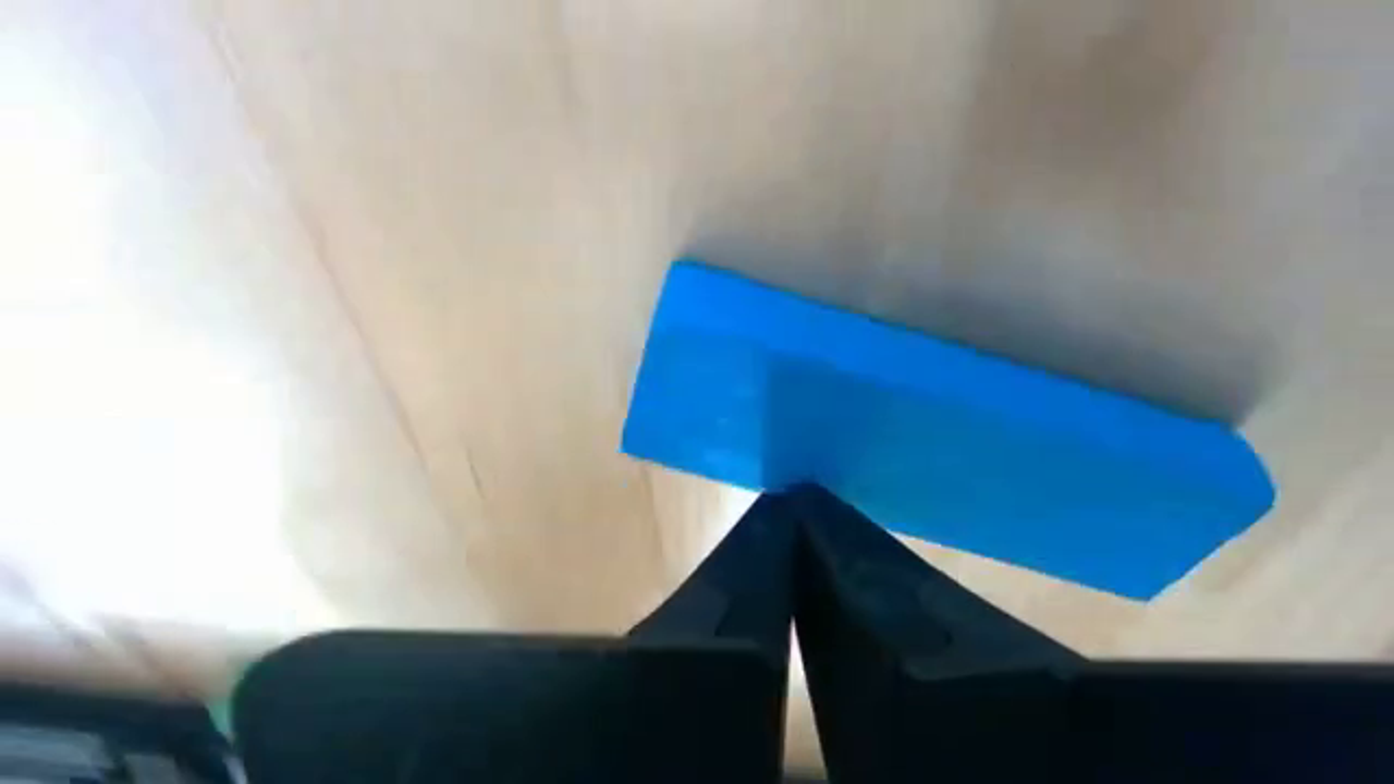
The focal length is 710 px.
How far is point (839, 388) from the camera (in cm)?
9.6
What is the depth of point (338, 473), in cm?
15.0
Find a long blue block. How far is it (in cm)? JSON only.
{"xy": [937, 447], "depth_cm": 10.1}
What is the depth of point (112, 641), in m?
0.230
